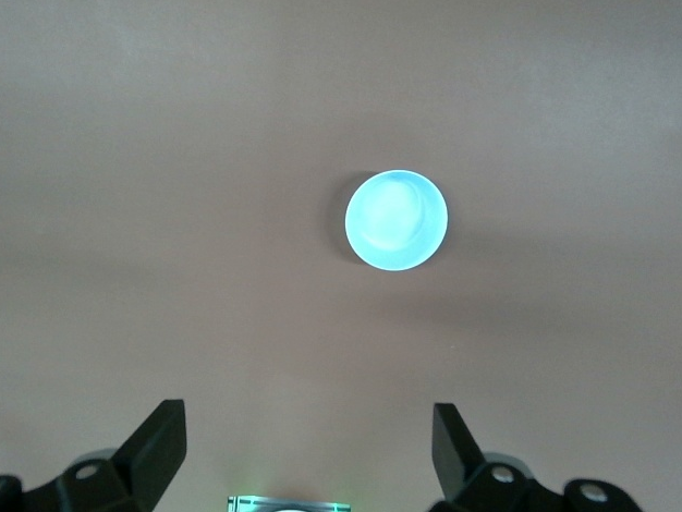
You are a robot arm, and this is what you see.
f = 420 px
- Hey, which is nearer the camera, the spot at pixel 94,63 or the spot at pixel 315,373?
- the spot at pixel 94,63
- distance from camera to the spot at pixel 643,454?
- 26.1 in
- Distance of the spot at pixel 136,167 from the lens?
- 19.9 in
- Let me know the depth of the spot at pixel 53,425.
- 24.3 in
- Say the depth of the spot at pixel 255,419.
- 24.6 in
- depth of the spot at pixel 658,197
- 21.2 in
- Estimate the true distance between the spot at pixel 643,454 and the spot at pixel 658,197.
- 16.4 in
